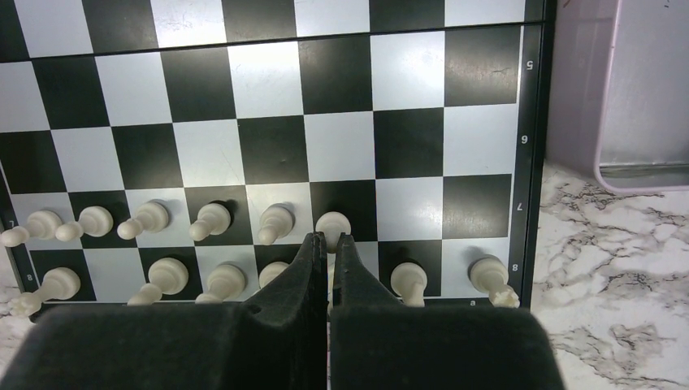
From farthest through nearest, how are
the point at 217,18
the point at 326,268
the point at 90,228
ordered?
the point at 90,228 > the point at 217,18 > the point at 326,268

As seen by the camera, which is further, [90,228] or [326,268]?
[90,228]

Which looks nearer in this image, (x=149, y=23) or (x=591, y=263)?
(x=149, y=23)

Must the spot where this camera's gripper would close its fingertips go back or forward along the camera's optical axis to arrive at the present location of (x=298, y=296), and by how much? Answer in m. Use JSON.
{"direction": "back", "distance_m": 0.068}

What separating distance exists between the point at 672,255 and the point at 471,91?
14.3 centimetres

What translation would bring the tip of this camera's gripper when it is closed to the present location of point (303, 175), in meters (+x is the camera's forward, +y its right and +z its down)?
(0.019, -0.015, -0.029)

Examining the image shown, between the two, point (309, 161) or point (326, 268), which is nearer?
point (326, 268)

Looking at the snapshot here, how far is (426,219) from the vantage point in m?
0.170

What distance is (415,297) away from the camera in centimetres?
16.6

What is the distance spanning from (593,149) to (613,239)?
0.087m

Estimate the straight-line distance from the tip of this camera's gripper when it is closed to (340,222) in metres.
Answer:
0.016

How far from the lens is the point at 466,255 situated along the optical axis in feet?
0.570

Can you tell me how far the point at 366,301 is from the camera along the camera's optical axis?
0.078 metres

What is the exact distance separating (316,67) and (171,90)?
2.68 inches

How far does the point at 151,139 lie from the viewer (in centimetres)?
16.8

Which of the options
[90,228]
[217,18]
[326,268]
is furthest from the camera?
[90,228]

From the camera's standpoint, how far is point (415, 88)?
0.507 ft

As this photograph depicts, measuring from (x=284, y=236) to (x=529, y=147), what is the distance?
121 mm

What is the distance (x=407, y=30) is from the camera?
5.85 inches

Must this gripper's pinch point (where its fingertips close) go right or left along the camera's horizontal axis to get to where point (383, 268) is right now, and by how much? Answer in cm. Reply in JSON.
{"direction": "right", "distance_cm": 2.4}

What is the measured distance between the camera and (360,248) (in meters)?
0.176

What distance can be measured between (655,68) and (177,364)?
0.213 m

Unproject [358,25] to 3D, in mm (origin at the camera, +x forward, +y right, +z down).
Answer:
(149, 5, -73)

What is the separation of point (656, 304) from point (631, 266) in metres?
0.029

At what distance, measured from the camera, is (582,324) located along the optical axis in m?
0.198

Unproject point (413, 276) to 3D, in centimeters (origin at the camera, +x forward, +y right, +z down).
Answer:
(16.9, 3.2, 3.8)

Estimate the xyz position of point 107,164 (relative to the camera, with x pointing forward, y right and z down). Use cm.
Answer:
(17.3, -11.8, -1.6)
